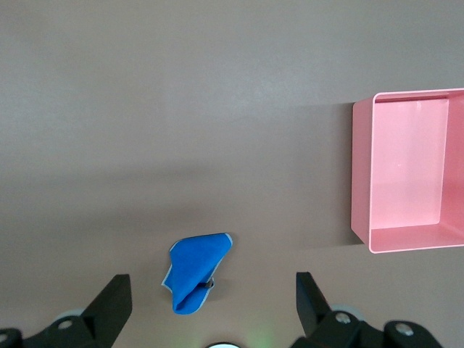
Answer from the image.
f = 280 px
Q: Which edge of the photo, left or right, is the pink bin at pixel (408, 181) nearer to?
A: right
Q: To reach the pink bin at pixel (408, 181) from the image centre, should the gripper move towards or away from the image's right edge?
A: towards
